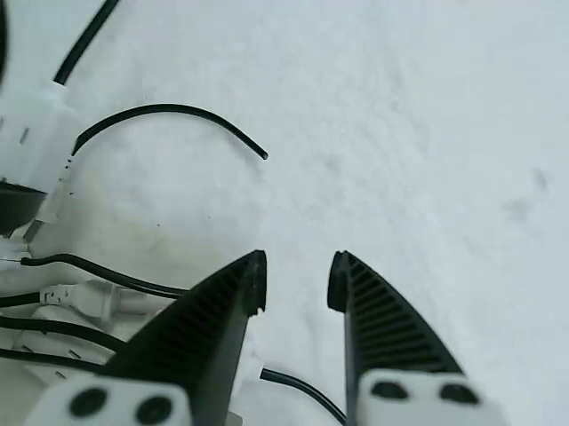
Input: Of the two, the point at (x=23, y=179) and the point at (x=140, y=123), which is closest to the camera?
[a] the point at (x=140, y=123)
[b] the point at (x=23, y=179)
Output: [b] the point at (x=23, y=179)
Input: Work out how far the point at (x=84, y=322) is from the camera's viewpoint.
[a] 205 millimeters
[b] 100 millimeters
Output: [a] 205 millimeters
Input: Camera-to-point at (x=153, y=185) range?
[a] 217 millimeters
[b] 120 millimeters
Output: [a] 217 millimeters
Input: In this picture, how far from the camera is the point at (x=279, y=339)?
[a] 311 millimeters
[b] 132 millimeters
[c] 477 millimeters
[d] 202 millimeters
Output: [d] 202 millimeters
Input: Tell me the distance from the viewpoint to the point at (x=476, y=60).
[a] 362 millimeters
[b] 207 millimeters
[c] 630 millimeters
Output: [b] 207 millimeters
Input: How far away from the viewer does the point at (x=84, y=288) sit?
[a] 201 millimeters
[b] 46 millimeters
[c] 96 millimeters
Output: [a] 201 millimeters
